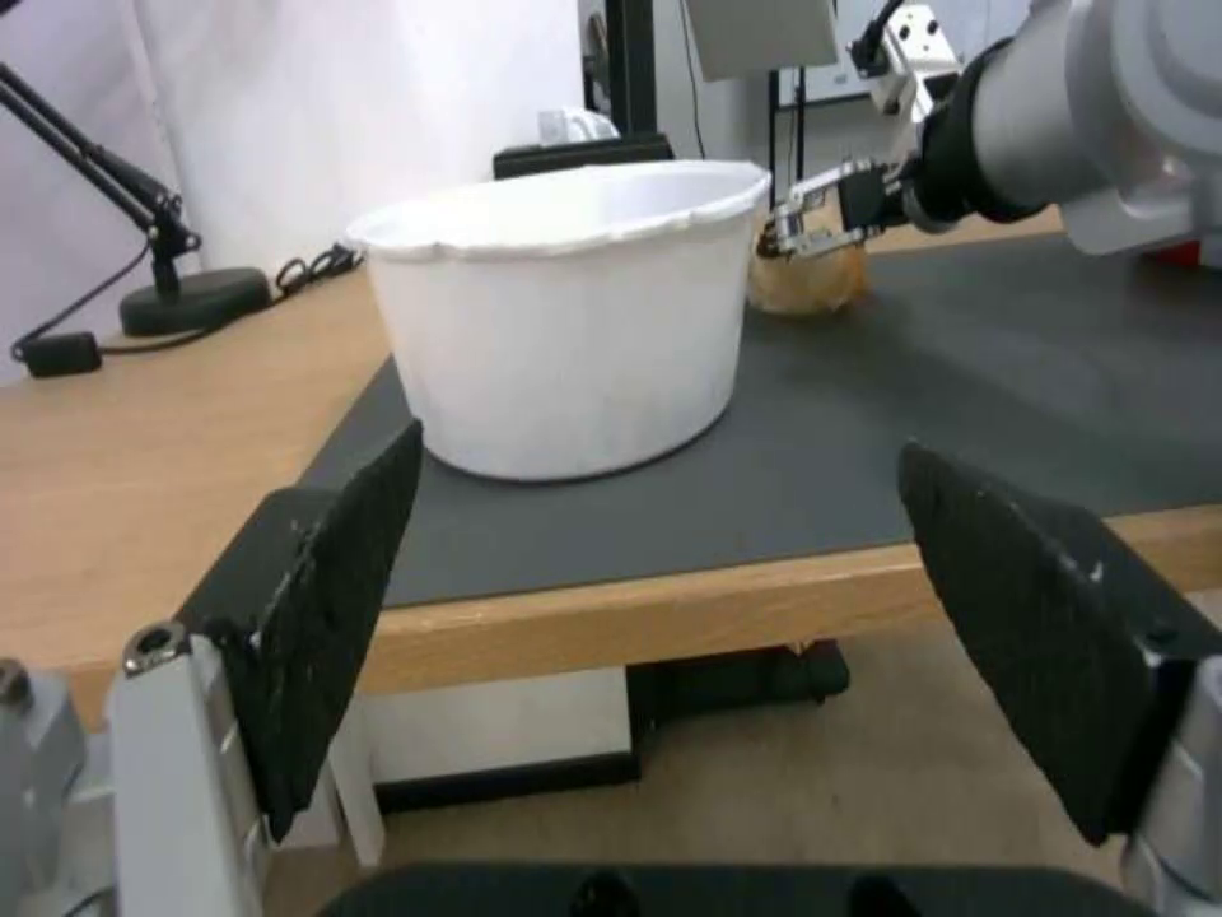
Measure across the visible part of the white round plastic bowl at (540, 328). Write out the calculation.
Actual span ~ 18.5 cm
Edges: (394, 351), (744, 297)
Span in pixels = sqrt((744 - 394)**2 + (351 - 297)**2) = 354 px
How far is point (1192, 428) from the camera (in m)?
0.308
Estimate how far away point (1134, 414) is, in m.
0.321
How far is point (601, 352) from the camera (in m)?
0.289
